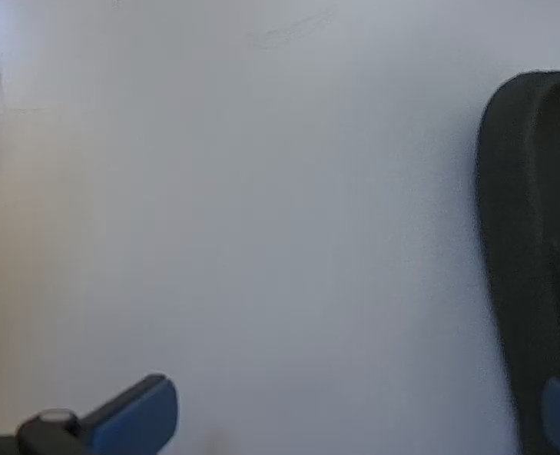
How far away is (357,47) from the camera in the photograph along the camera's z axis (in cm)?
24.3

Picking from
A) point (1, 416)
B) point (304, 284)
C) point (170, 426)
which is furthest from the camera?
point (304, 284)

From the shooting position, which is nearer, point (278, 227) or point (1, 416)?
point (1, 416)

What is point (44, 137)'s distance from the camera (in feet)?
0.656

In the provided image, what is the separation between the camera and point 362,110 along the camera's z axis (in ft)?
0.781

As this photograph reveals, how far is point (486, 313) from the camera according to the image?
237mm

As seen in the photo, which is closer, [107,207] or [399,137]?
[107,207]

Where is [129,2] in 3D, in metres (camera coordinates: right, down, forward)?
(-0.065, -0.091, 0.218)

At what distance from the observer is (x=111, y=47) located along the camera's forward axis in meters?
0.213

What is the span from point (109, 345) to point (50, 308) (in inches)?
0.98

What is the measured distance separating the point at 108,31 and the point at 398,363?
177 mm

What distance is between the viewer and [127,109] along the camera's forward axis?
0.211 m

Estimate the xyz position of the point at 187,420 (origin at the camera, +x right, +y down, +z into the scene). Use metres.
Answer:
(-0.035, 0.068, 0.195)

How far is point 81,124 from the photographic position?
204mm

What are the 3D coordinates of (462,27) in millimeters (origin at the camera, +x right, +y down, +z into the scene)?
(88, -101, 263)

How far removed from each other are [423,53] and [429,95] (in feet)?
0.072

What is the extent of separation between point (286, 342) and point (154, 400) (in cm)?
9.3

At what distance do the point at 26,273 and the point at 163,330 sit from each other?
54 mm

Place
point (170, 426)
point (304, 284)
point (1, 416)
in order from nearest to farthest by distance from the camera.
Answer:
point (170, 426), point (1, 416), point (304, 284)

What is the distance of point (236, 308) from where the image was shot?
0.208 metres

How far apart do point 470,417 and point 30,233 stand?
0.191m

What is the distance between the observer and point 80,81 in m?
0.207

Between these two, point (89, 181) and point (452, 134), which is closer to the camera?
point (89, 181)
